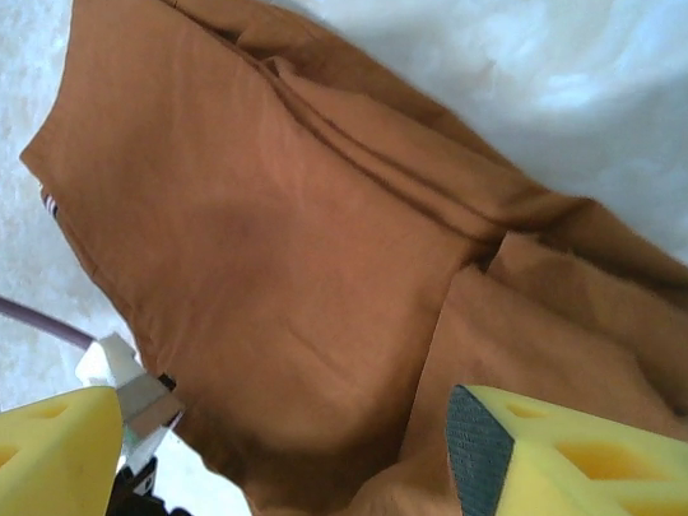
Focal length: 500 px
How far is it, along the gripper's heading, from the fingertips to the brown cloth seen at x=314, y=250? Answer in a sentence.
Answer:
Depth-wise, along the approach, the brown cloth seen at x=314, y=250 lies in front of the fingers by 15.4 centimetres.
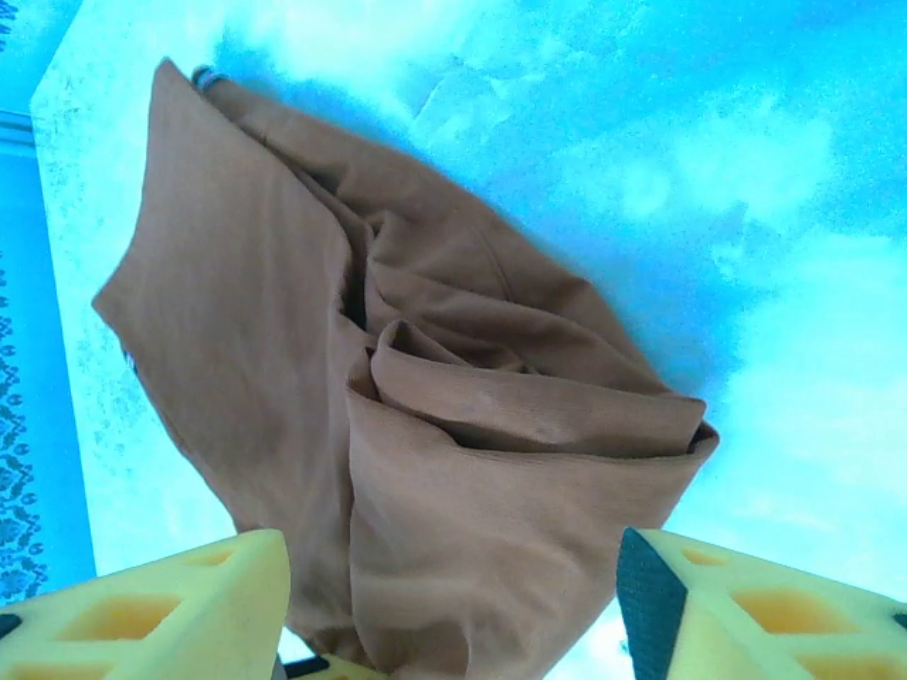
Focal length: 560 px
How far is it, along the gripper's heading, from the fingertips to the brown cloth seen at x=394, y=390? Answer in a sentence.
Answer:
Depth-wise, along the approach, the brown cloth seen at x=394, y=390 lies in front of the fingers by 9.5 centimetres.
